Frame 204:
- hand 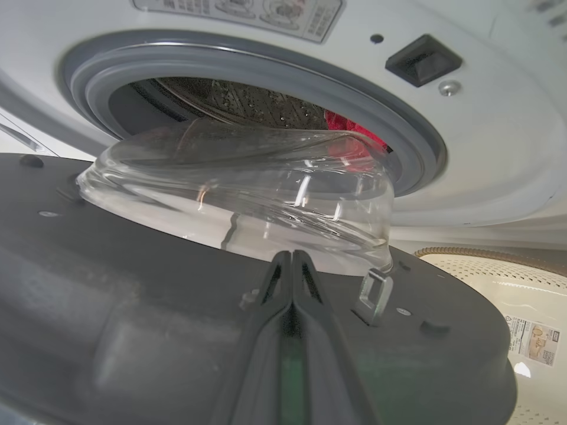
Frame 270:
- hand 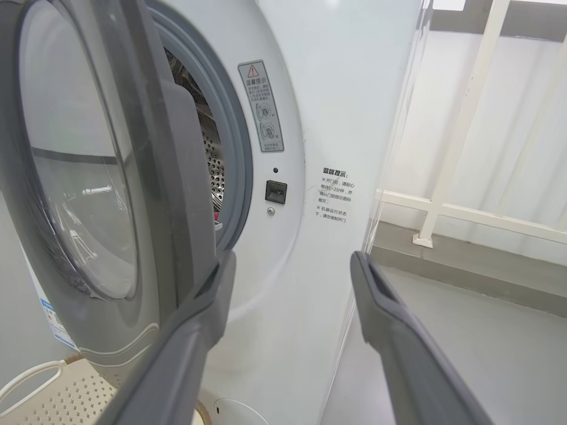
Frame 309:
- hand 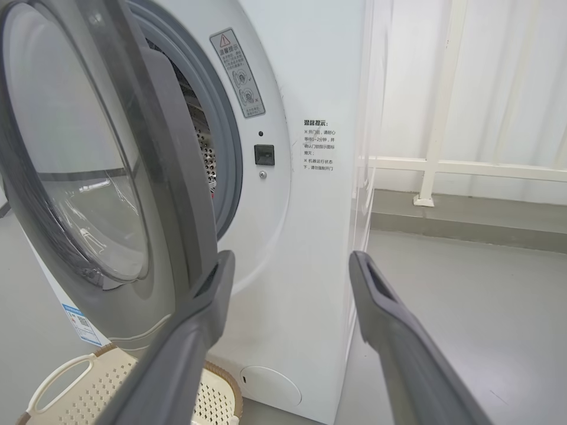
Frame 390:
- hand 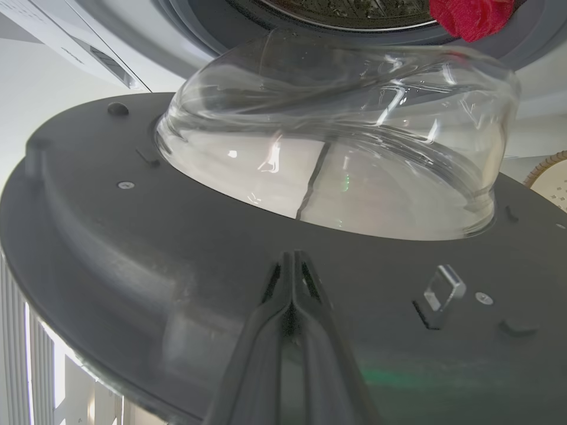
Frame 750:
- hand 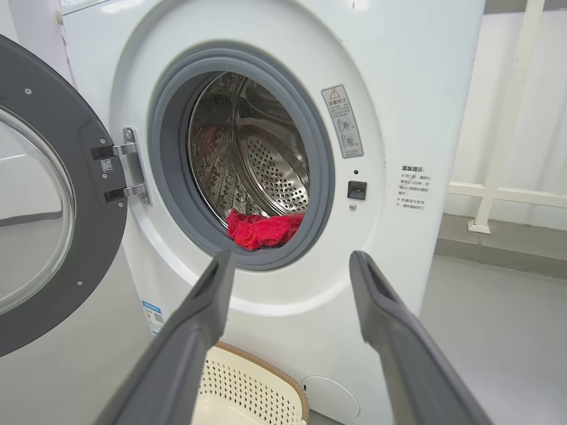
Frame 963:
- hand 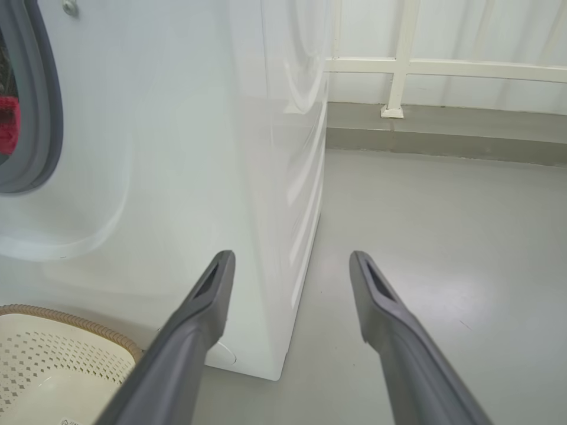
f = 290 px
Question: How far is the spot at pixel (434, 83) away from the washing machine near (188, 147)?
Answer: 1.010 m

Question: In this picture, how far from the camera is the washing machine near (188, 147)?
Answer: 0.166 m

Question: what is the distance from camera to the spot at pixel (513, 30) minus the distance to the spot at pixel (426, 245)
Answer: 0.170 m

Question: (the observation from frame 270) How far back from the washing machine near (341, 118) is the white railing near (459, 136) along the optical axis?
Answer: 0.641 m

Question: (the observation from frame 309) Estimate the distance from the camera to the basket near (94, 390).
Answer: 0.464 m

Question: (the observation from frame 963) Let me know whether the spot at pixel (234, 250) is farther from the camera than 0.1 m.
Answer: yes

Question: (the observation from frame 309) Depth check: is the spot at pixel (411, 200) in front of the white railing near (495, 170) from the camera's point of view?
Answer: no

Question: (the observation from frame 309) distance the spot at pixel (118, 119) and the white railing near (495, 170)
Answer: 1.127 m

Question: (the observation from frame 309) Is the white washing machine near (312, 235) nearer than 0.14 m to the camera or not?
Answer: no

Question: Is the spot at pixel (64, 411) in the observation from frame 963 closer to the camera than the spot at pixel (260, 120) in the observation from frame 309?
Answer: no

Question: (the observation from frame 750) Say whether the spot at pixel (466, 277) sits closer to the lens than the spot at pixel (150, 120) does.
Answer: no

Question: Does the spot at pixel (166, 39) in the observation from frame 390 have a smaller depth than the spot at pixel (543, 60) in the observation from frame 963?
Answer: yes

